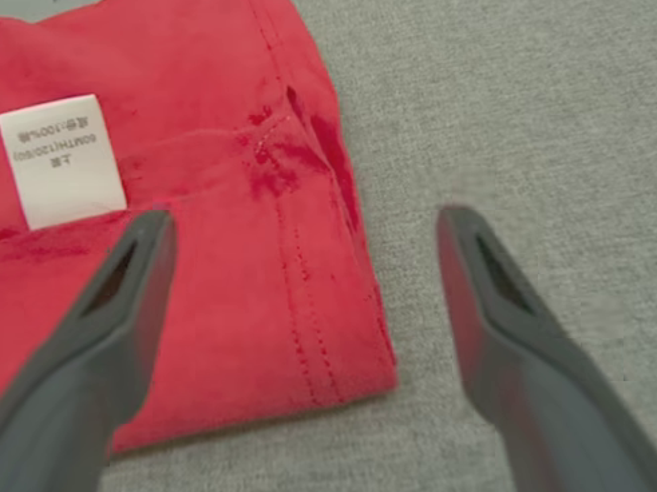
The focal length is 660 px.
<question>Am I right that the small white tag at pixel 51,133 is wider than 1.5 cm?</question>
<answer>yes</answer>
